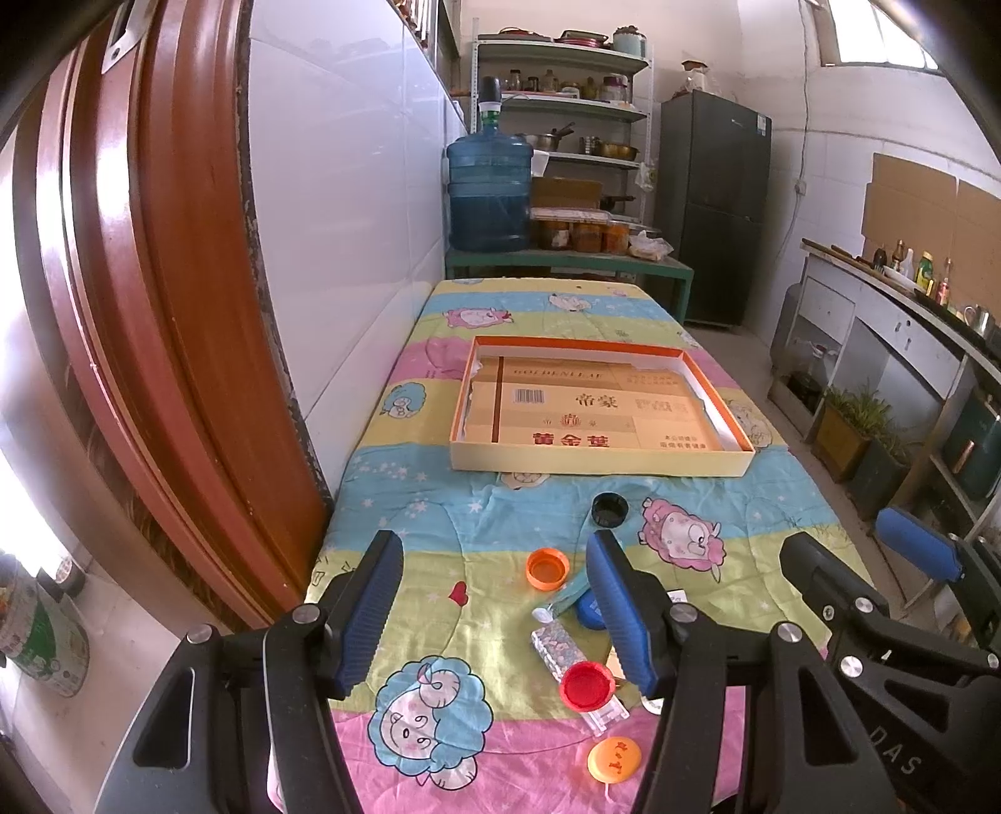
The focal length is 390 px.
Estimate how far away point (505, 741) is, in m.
0.170
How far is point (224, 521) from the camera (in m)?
0.213
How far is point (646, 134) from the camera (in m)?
1.572
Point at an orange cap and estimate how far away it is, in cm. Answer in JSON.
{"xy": [547, 566], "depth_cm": 26.7}
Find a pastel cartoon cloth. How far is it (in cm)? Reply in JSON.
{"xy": [505, 747], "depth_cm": 16.6}
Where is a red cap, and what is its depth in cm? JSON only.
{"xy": [589, 685], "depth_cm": 17.2}
